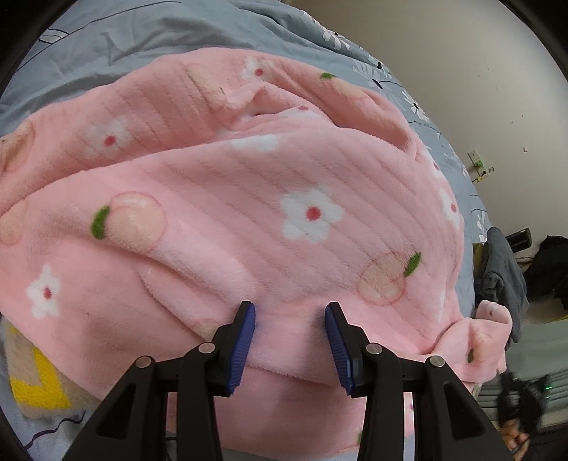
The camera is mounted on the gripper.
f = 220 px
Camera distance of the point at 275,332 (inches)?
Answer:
approx. 4 in
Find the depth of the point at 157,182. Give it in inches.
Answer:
approx. 4 in
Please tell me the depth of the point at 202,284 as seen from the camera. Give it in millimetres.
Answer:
approx. 103 mm
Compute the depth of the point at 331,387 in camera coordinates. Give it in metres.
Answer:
approx. 0.10 m
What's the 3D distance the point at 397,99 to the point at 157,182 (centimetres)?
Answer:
approx. 83 cm
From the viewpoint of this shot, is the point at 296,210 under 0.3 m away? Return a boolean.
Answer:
true
